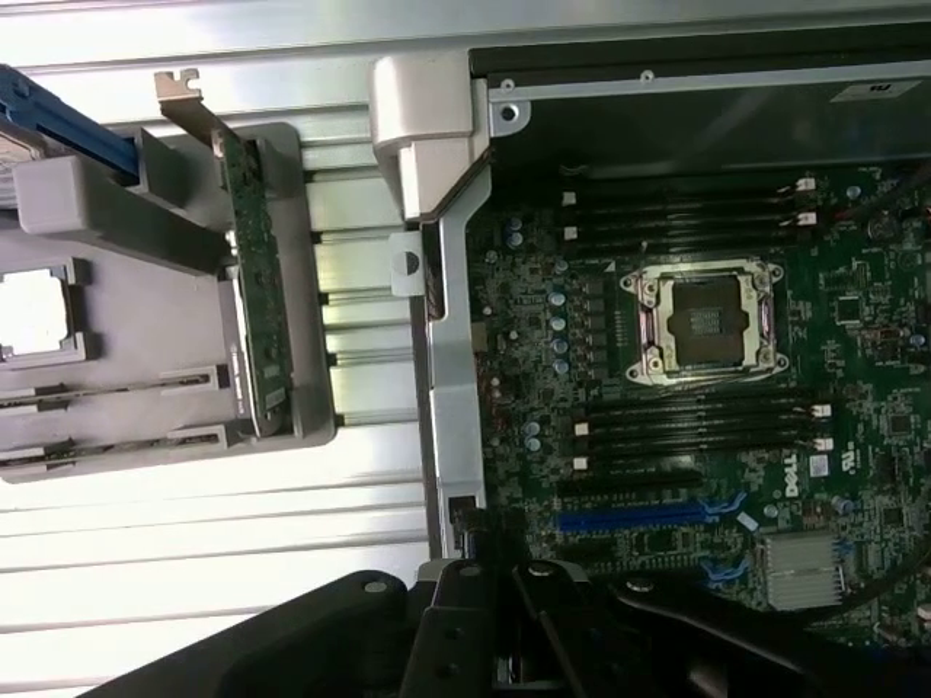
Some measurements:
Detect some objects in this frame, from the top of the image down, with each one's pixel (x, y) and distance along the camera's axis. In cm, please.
- blue plastic part: [24, 103], 23.9 cm
- green expansion card: [262, 303], 31.0 cm
- open computer chassis: [671, 307], 35.0 cm
- gray plastic tray: [149, 322], 36.0 cm
- green computer motherboard: [722, 383], 35.4 cm
- blue plastic part: [623, 518], 35.4 cm
- blue plastic part: [716, 576], 34.9 cm

